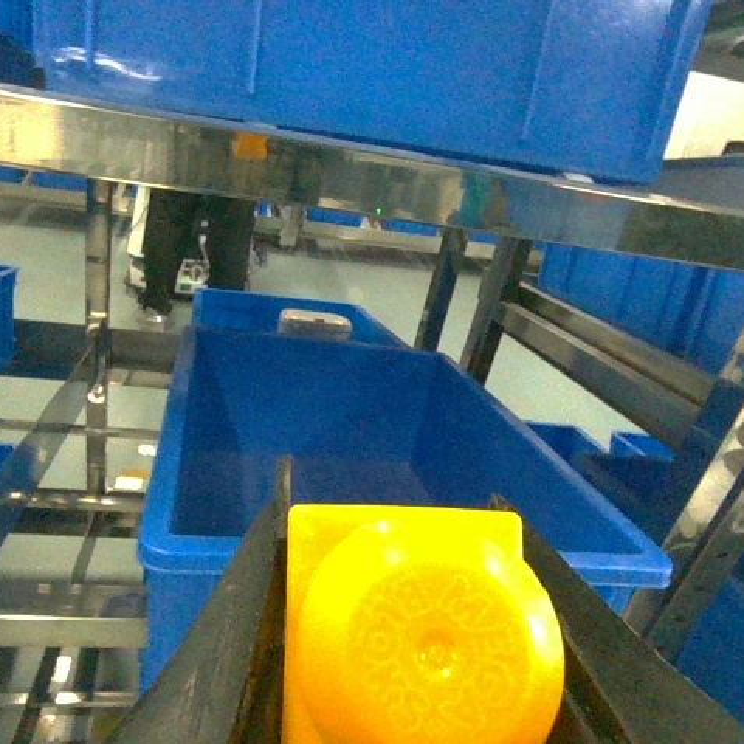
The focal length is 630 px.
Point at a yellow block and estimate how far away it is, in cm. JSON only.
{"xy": [423, 639], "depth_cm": 6.4}
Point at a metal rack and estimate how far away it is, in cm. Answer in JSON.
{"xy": [733, 425], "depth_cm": 56.2}
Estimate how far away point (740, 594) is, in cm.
72.2
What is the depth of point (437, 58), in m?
0.41
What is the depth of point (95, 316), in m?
1.13
